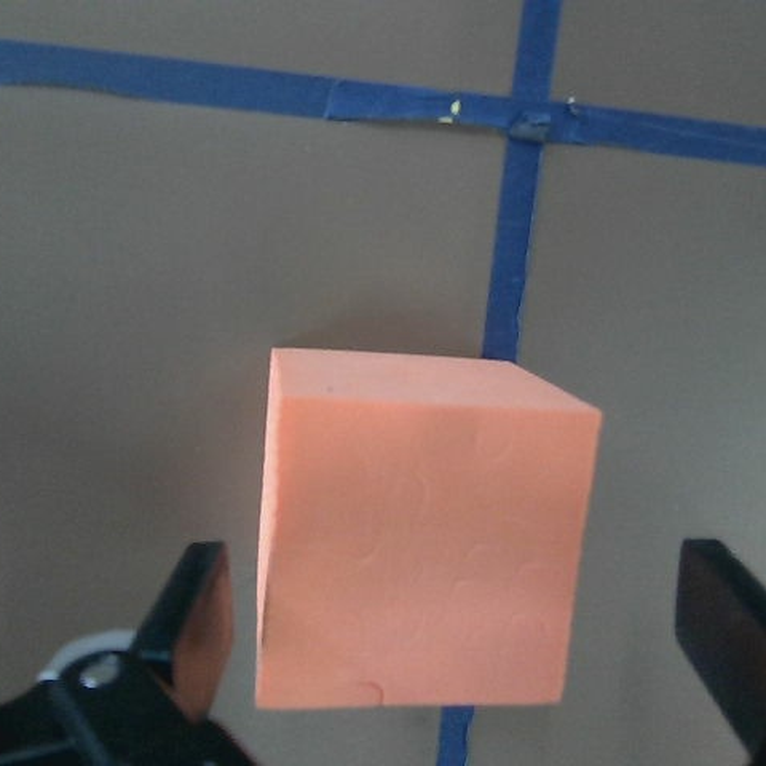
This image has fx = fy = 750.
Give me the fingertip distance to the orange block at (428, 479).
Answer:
approx 3.0 cm
